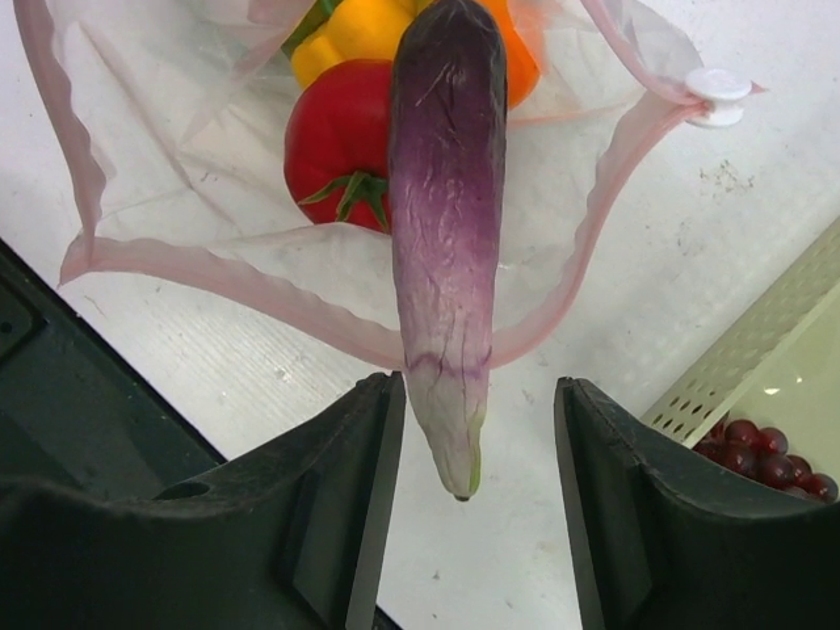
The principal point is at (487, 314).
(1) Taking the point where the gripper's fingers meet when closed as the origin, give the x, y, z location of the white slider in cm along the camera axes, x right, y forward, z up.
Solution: (5.7, -1.5, 7.3)
